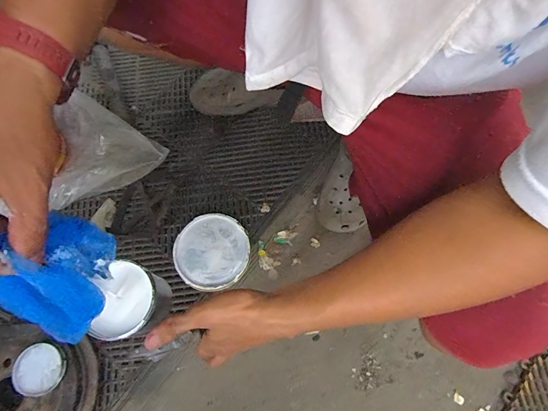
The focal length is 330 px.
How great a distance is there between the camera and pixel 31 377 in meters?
0.518

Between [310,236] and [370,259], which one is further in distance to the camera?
[310,236]

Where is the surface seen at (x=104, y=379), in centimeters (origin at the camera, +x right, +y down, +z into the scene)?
(-30.5, 31.2, 58.5)

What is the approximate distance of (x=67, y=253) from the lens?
25.9 cm

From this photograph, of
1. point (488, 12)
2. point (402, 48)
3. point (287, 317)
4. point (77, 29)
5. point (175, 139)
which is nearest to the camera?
point (488, 12)

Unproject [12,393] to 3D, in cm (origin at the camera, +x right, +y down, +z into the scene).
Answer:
(-42.1, 30.2, 52.3)

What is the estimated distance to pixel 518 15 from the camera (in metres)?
0.168

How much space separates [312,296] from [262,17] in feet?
0.775

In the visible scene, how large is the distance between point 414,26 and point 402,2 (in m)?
0.015

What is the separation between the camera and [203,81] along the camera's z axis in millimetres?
732

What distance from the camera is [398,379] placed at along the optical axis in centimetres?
60.5

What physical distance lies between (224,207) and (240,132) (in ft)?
0.601

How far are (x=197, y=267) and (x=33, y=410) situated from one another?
32.6cm

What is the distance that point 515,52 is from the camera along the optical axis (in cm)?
19.7

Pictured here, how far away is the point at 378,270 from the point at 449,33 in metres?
0.179

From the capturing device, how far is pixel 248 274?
649mm

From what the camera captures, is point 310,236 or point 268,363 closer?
point 268,363

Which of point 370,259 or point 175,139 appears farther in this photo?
point 175,139

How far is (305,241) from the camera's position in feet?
2.248

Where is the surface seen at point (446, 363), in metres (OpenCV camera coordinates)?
(0.320, 0.294, 0.612)

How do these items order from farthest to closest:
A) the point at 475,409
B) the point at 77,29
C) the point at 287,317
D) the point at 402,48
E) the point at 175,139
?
the point at 175,139
the point at 475,409
the point at 287,317
the point at 77,29
the point at 402,48

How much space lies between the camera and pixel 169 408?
1.900ft

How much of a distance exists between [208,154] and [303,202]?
239 millimetres
